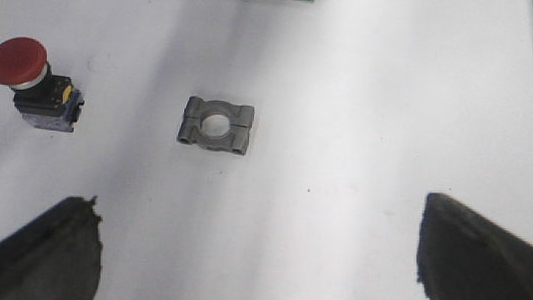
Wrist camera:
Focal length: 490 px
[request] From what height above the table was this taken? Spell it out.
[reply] Thirty-three centimetres
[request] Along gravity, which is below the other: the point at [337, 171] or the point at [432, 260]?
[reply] The point at [337, 171]
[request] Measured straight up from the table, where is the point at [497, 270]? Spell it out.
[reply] Twenty-five centimetres
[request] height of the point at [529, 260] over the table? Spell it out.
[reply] Twenty-five centimetres
